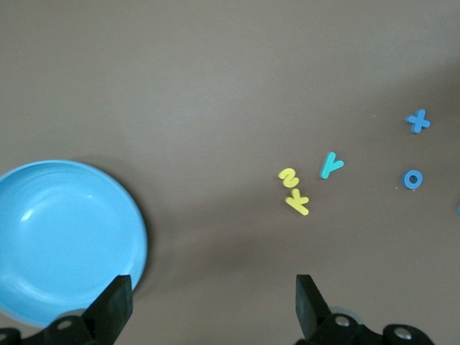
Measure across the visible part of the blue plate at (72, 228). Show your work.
Actual size ~ 18.1 cm
Edges: (73, 162), (73, 309)
Size in pixels = 309 - 162 = 147 px
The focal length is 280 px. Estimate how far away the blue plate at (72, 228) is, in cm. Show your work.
Distance = focal length * actual size / size in pixels = 280 * 18.1 / 147 = 34.5 cm
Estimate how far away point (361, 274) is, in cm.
37.2
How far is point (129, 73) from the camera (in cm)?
33.4
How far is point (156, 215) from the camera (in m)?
0.348
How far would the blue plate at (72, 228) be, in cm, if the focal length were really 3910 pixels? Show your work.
Distance = focal length * actual size / size in pixels = 3910 * 18.1 / 147 = 481.4 cm
